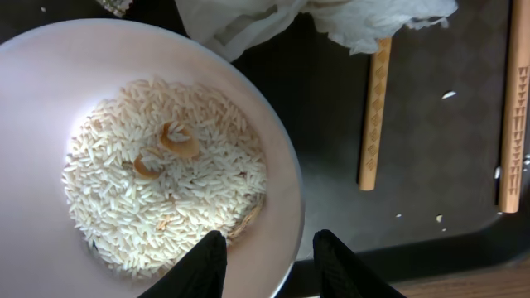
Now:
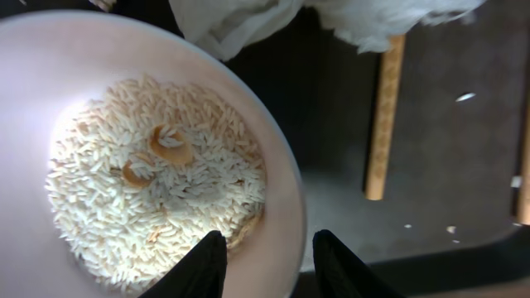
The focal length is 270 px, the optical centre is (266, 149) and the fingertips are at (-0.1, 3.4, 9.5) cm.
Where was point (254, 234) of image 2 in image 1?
[256, 222]
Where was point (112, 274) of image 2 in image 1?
[124, 261]
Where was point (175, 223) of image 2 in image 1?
[182, 213]
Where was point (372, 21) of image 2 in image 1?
[361, 26]
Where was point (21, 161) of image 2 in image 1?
[42, 155]
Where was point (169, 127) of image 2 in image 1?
[177, 124]
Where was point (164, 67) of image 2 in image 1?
[173, 68]
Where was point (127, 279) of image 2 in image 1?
[138, 265]
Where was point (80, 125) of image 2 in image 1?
[94, 122]
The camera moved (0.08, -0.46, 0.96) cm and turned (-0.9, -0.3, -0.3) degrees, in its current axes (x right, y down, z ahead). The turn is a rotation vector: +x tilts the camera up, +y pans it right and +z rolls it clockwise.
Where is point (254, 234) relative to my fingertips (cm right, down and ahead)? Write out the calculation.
Same point in image 1: (256, 222)
Lens distortion: small
With the camera's turn undone = (256, 222) rotated by (0.9, 0.3, 0.3) degrees = (257, 217)
Disparity in y = 217 - 234 = -17 px
Pixels from centre = 217 - 149 = 68 px
Depth = (focal length × move down - pixels from centre × move ahead) / disparity = (270 × (-0.46) - 68 × 0.96) / (-17) = (-124.2 - 65.28) / (-17) = -189.48 / (-17) = 11.1 cm
Right of the camera = (x - centre x) × depth / focal length = (254 - 266) × 11.1 / 270 = -0.5 cm
Down from the camera = (y - centre y) × depth / focal length = (234 - 149) × 11.1 / 270 = 3.5 cm
From the fingertips = (right, down, depth) - fingertips = (-0.5, 3.5, 11.1) - (-0.1, 3.4, 9.5) = (-0.4, 0.1, 1.6) cm
Between the fingers? maybe
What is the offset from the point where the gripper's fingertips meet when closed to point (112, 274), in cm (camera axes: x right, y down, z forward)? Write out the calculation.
Same point in image 1: (124, 261)
Lens distortion: small
With the camera's turn undone = (124, 261) rotated by (0.9, 0.3, 0.3) degrees = (126, 255)
Disparity in y = 255 - 274 = -19 px
Pixels from centre = 255 - 149 = 106 px
Depth = (focal length × move down - pixels from centre × move ahead) / disparity = (270 × (-0.46) - 106 × 0.96) / (-19) = (-124.2 - 101.76) / (-19) = -225.96 / (-19) = 11.9 cm
Right of the camera = (x - centre x) × depth / focal length = (112 - 266) × 11.9 / 270 = -6.8 cm
Down from the camera = (y - centre y) × depth / focal length = (274 - 149) × 11.9 / 270 = 5.5 cm
From the fingertips = (right, down, depth) - fingertips = (-6.8, 5.5, 11.9) - (-0.1, 3.4, 9.5) = (-6.7, 2.1, 2.4) cm
Between the fingers? no
